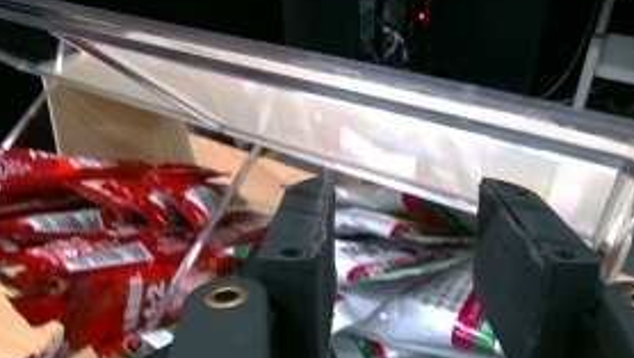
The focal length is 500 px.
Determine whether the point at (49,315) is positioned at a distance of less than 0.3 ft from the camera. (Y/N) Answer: N
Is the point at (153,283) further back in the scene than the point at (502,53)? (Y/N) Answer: N
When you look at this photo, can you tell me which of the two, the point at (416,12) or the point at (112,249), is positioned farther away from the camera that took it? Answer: Between the point at (416,12) and the point at (112,249), the more distant from the lens is the point at (416,12).
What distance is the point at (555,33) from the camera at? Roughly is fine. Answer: In this image, the depth of the point at (555,33) is roughly 6 ft.
